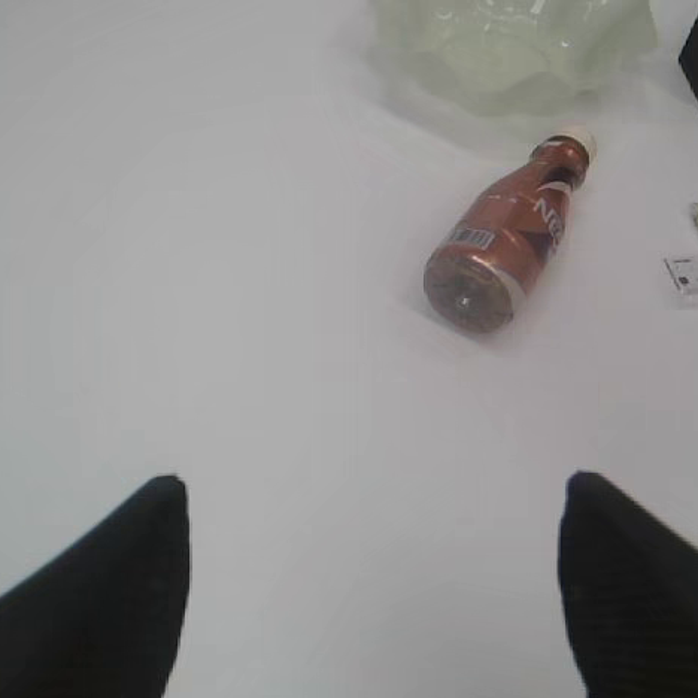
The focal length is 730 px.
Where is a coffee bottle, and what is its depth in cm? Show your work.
Position in the image: (509, 246)
Opposite edges: (474, 202), (551, 257)
Size in pixels = √((551 − 474)² + (257 − 202)²) = 95 px
Actual size ≈ 5.3 cm
Distance from the camera = focal length × actual size / size in pixels = 730 × 5.3 / 95 = 40.7 cm
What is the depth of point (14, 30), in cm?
58.6
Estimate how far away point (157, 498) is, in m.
0.107
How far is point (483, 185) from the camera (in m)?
0.503
